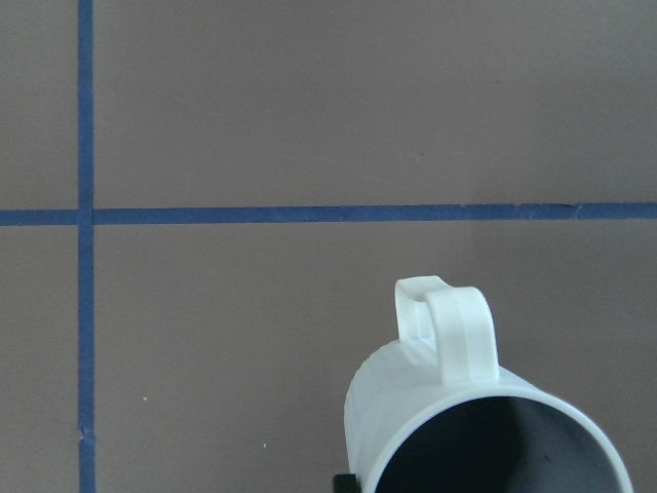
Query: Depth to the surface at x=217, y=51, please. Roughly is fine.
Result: 12 inches.
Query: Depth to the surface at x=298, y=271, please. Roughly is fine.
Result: 12 inches.
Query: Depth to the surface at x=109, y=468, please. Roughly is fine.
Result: 12 inches.
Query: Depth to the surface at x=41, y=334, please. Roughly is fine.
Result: 12 inches.
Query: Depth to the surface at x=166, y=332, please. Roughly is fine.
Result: 12 inches.
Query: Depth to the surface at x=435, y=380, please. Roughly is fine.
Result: 7 inches.
